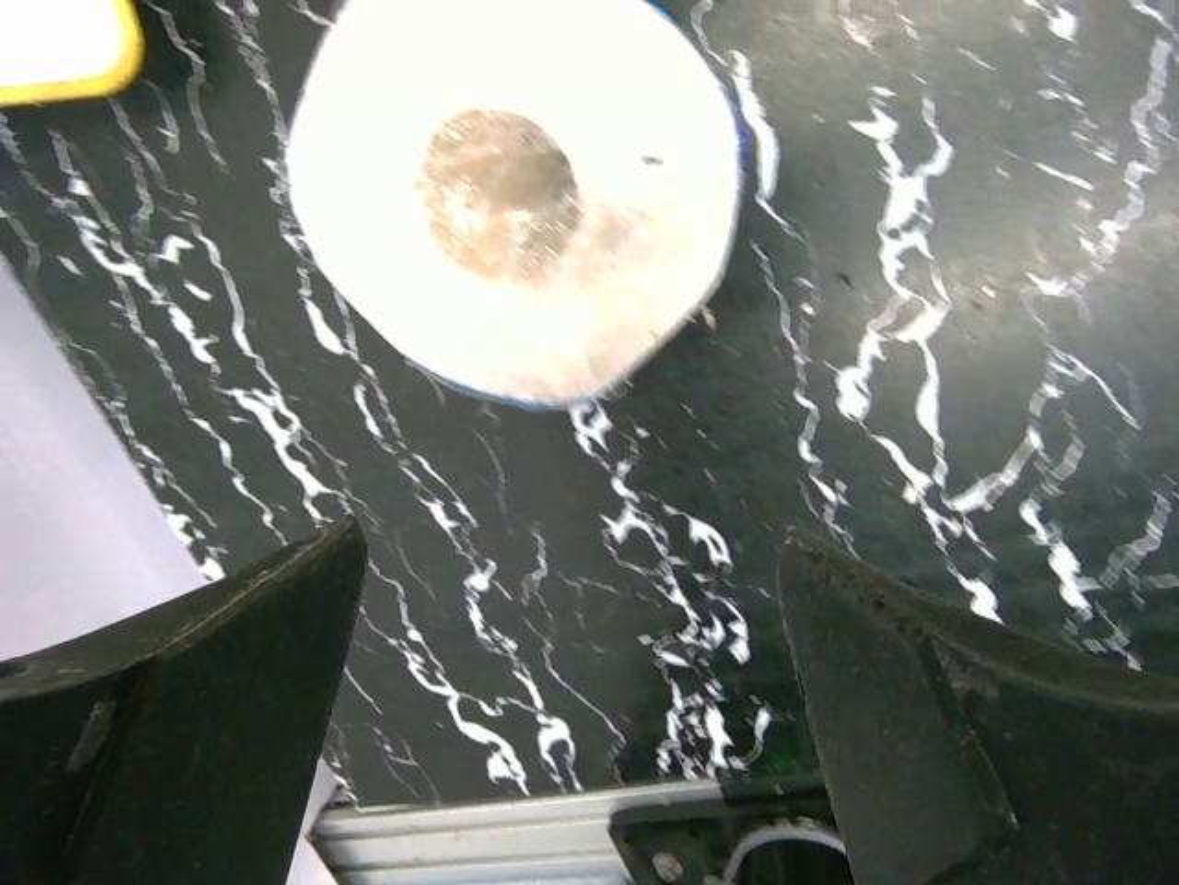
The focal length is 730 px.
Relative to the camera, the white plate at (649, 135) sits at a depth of 15.2 centimetres.
